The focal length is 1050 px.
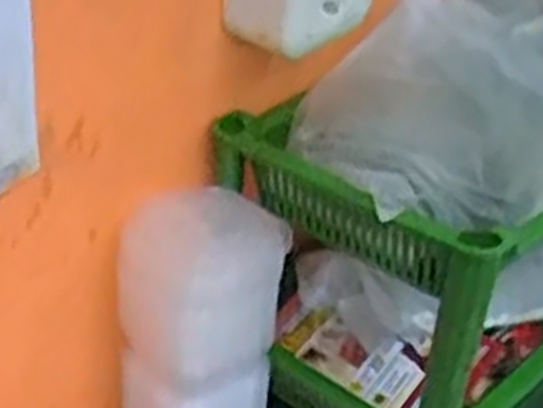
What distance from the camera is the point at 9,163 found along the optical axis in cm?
51.9

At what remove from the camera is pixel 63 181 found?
1.829 ft

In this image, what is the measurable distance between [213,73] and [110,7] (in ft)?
0.343

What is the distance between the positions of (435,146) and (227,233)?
0.124 metres

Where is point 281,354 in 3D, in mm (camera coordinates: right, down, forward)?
(6, 95, 665)

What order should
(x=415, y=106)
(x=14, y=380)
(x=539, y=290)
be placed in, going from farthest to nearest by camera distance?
(x=539, y=290) → (x=14, y=380) → (x=415, y=106)

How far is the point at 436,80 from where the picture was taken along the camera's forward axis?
1.705 feet

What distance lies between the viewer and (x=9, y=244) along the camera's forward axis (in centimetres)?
54.7

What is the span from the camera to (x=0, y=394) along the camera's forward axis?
59.6 cm

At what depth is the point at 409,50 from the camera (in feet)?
1.707

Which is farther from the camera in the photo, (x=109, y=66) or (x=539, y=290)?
(x=539, y=290)

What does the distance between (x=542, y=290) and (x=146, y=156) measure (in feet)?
1.072

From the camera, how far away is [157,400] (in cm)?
62.3

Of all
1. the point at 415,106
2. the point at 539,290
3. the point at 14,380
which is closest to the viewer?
the point at 415,106

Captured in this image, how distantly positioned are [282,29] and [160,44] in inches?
2.67

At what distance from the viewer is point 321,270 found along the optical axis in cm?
75.0

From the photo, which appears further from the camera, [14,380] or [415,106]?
[14,380]

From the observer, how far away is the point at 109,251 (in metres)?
0.604

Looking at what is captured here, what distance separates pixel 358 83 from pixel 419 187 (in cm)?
7.2

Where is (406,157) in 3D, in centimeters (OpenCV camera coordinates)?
(7.2, -2.4, 57.6)

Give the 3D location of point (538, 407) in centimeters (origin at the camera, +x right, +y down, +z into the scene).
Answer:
(18.5, 14.2, 74.2)

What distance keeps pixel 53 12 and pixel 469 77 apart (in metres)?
0.202
